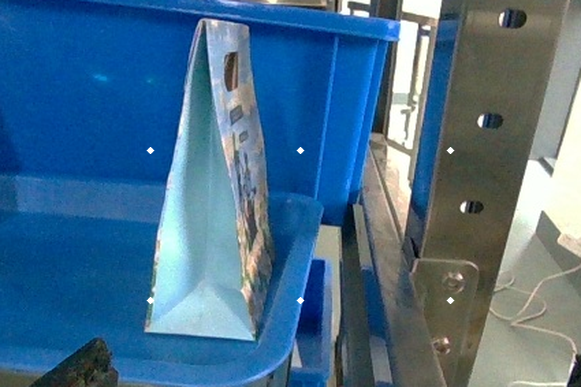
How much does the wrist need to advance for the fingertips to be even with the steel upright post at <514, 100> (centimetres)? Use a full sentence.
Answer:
The fingertips would come level with the steel upright post at <514, 100> after a forward move of 21.2 cm.
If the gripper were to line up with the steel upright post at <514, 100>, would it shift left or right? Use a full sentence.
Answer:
To reach the steel upright post at <514, 100>, the hand has to go right.
